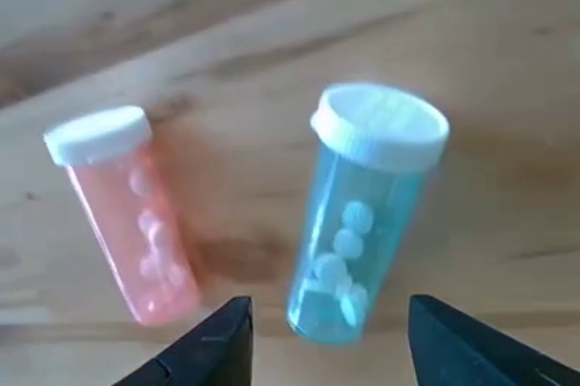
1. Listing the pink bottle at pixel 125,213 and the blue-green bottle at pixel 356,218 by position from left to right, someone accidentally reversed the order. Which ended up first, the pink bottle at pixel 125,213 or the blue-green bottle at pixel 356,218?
the blue-green bottle
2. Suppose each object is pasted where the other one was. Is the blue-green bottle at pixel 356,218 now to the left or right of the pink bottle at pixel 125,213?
left
